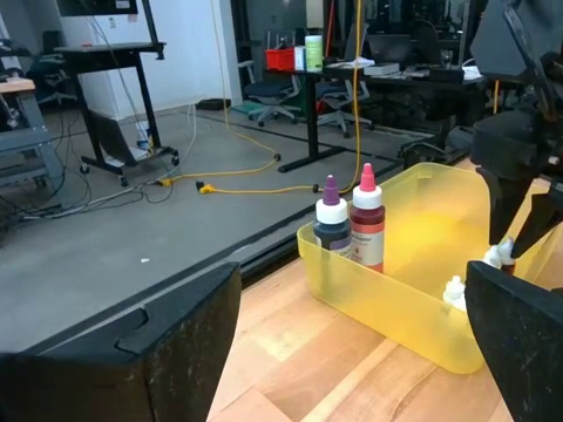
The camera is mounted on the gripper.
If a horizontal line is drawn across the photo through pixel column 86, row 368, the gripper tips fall above it.
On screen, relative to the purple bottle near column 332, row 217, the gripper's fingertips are lower.
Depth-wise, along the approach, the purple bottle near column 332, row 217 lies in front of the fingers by 21.8 centimeters.
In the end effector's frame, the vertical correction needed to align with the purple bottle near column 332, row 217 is 6.1 centimeters down.
